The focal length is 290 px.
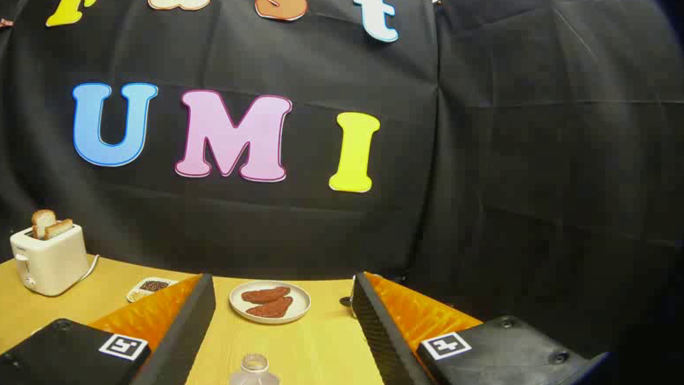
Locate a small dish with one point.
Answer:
(150, 288)

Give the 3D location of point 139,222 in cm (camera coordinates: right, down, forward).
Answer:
(-62.1, 13.0, 73.5)

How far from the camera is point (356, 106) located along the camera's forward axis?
94.2 centimetres

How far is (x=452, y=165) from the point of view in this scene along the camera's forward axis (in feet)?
3.336

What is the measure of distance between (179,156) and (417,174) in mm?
825

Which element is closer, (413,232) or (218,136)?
(218,136)

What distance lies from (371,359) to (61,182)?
1.062 m

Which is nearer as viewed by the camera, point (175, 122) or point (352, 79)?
point (175, 122)

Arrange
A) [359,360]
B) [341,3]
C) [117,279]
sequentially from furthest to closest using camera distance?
[341,3], [117,279], [359,360]

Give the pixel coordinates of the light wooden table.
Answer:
(326, 377)

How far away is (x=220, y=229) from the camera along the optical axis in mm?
829

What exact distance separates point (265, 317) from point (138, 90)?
835mm

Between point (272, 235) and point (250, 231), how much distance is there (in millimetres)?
75

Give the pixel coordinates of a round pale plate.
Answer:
(271,302)

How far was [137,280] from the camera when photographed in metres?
0.596

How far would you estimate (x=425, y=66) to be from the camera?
3.401 ft

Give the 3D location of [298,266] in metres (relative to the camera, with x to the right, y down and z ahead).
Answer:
(-0.139, 0.289, 0.936)

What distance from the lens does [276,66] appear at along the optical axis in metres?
0.830

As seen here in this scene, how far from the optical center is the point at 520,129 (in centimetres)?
78.3

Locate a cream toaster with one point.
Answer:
(48, 259)

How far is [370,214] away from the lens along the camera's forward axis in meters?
1.005
